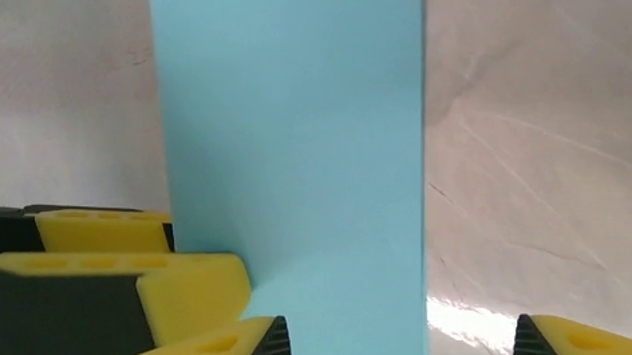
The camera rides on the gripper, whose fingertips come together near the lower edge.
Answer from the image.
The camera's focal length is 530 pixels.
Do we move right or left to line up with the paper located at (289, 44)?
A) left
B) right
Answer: A
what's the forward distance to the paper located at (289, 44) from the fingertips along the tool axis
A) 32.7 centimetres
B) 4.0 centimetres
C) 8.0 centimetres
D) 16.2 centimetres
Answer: C
